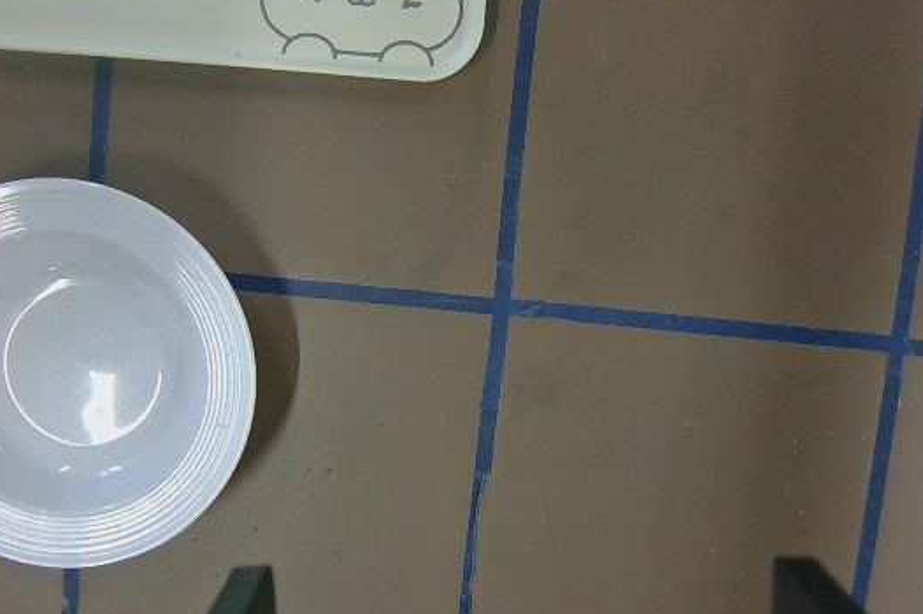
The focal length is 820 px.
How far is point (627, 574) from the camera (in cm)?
50.1
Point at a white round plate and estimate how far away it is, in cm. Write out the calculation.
Position in the image: (67, 369)
Edges: (74, 179), (74, 567)
Size in the image = 567 - 179 = 388 px
Physical size ≈ 22.3 cm
Distance from the camera = focal length * physical size / size in the image = 820 * 22.3 / 388 = 47.1 cm
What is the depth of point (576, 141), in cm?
47.9
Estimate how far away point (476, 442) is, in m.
0.495
